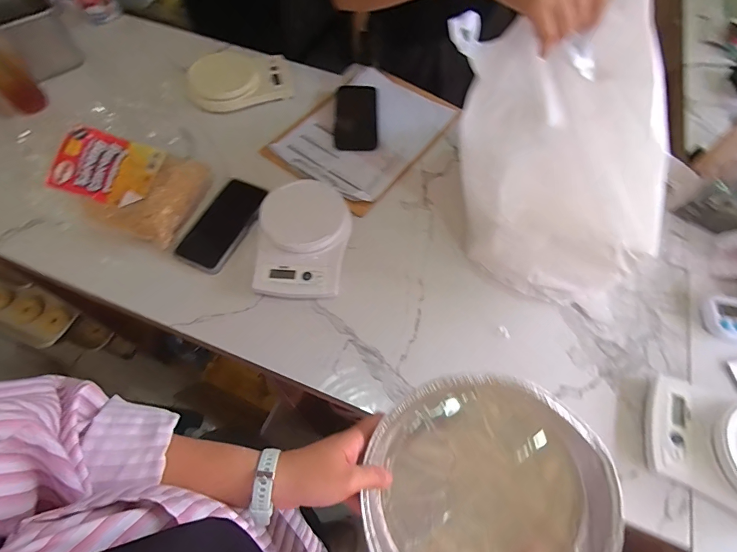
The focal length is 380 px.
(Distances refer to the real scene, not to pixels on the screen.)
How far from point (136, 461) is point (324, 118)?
60.8 centimetres

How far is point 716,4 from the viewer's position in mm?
920

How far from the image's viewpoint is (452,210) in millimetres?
624

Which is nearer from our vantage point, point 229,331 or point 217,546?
point 217,546

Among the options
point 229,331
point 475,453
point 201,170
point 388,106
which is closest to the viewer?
point 475,453

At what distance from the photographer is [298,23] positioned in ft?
4.224

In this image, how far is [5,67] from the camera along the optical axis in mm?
668

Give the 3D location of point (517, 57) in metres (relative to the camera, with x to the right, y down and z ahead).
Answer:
(0.159, -0.234, 0.403)

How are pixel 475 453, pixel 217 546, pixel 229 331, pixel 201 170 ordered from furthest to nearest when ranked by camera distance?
1. pixel 201 170
2. pixel 229 331
3. pixel 475 453
4. pixel 217 546

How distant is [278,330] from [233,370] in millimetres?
594

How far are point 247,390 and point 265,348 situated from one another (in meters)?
0.576

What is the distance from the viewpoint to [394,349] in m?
0.510

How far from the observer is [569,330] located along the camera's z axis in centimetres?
52.9

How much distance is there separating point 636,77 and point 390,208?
1.140ft

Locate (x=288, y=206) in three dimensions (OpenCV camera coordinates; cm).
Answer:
(-12.1, -10.5, 56.9)

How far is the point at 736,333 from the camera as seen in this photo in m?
0.515

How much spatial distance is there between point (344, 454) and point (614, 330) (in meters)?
0.421

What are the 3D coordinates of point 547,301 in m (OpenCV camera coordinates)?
(0.260, 0.037, 0.549)

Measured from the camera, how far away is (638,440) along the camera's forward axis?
466 mm

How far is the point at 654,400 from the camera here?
1.545 ft

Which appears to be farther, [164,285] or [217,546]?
[164,285]

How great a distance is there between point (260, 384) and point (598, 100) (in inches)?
37.18

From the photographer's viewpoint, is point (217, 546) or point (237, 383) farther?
point (237, 383)
